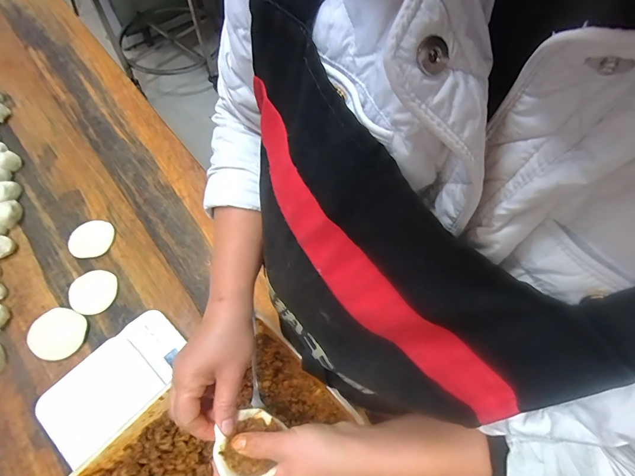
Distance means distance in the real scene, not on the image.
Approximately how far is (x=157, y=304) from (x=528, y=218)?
584mm

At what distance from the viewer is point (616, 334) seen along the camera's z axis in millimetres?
143

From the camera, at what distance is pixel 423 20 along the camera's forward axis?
110mm

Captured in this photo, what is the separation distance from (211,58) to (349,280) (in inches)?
86.13

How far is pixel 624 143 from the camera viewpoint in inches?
4.40

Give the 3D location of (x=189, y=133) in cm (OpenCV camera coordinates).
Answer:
(-66.6, -54.3, 185.0)

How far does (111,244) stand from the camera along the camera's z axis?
2.131ft

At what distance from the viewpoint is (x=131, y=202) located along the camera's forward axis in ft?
2.290

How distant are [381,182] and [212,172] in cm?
24.1

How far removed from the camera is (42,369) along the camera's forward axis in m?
0.548

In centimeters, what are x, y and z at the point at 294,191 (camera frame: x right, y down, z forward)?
(-1.4, -2.8, 21.4)

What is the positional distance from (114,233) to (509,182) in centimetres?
68.1

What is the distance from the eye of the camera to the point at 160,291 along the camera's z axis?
60.6 cm

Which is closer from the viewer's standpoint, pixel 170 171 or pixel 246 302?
pixel 246 302

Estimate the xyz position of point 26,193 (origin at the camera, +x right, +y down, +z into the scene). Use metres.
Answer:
(-0.564, -0.087, 0.691)

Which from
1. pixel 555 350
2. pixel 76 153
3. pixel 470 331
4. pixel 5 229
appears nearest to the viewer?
pixel 555 350

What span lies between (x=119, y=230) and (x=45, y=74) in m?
0.533

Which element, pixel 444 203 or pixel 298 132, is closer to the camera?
pixel 444 203

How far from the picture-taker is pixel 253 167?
1.142 ft

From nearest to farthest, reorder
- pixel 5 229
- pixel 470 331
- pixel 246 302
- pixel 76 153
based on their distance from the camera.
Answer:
1. pixel 470 331
2. pixel 246 302
3. pixel 5 229
4. pixel 76 153

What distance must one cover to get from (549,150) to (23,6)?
4.638 ft

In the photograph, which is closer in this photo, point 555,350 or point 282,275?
point 555,350

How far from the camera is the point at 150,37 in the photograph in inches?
93.94
